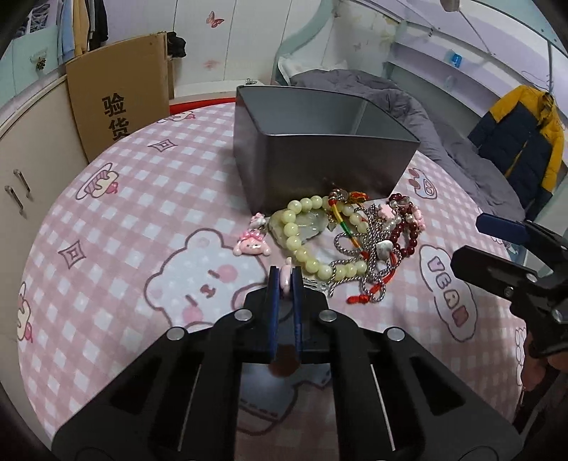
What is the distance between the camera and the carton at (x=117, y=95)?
22.9 inches.
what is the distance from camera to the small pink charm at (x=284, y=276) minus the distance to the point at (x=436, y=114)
-36.5 inches.
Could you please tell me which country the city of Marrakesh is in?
Morocco
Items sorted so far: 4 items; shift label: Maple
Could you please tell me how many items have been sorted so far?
4 items
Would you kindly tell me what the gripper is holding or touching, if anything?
A small, pale, slender item is at the tips of the gripper's fingers, and it appears to be held between them.
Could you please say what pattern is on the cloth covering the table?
It has a pink and white checked pattern with cartoon characters printed on it.
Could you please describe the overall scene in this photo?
A black gripper reaches over a round table covered with a pink and white checked cloth, where a pile of beaded and chain jewellery lies beside a dark open container. Behind the table are a cardboard box, some grey bedding and a few hanging clothes.
